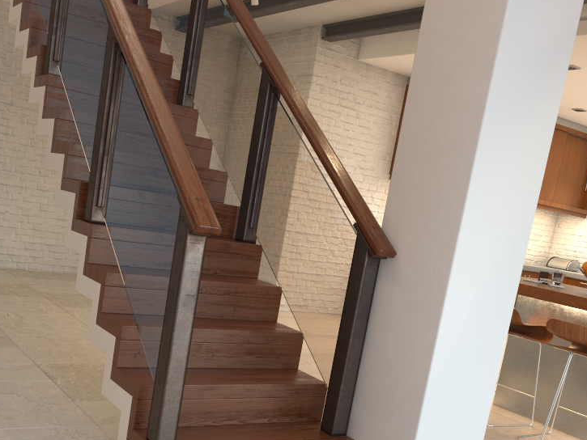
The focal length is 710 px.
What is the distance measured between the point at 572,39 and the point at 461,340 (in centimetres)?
132

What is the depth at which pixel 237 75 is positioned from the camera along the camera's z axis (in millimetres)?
4293

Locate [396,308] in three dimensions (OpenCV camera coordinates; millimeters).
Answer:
(447, 387, 3081)

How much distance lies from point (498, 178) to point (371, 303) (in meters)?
0.76

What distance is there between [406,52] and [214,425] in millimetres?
5269

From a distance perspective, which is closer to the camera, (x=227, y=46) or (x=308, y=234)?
(x=308, y=234)

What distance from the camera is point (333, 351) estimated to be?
129 inches

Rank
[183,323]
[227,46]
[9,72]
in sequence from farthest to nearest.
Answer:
[9,72], [227,46], [183,323]

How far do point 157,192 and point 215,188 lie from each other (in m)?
1.38

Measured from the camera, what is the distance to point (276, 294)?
147 inches

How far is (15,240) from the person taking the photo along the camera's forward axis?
24.6 ft

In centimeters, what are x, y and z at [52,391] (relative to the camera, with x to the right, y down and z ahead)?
(-127, 90, 356)

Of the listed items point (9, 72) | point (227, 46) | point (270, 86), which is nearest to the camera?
point (270, 86)

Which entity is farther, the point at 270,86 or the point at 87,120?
the point at 270,86

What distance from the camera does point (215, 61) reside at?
4527mm

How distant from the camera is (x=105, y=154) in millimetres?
3423

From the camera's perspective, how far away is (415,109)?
3162 mm

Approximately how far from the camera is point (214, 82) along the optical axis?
451cm

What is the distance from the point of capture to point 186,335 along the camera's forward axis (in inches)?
104

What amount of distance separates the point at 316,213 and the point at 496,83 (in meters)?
1.05

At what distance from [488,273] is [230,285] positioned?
1.27 m

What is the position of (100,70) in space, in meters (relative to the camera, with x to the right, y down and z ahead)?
(-0.97, -0.74, 3.61)

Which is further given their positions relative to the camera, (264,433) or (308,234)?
(308,234)
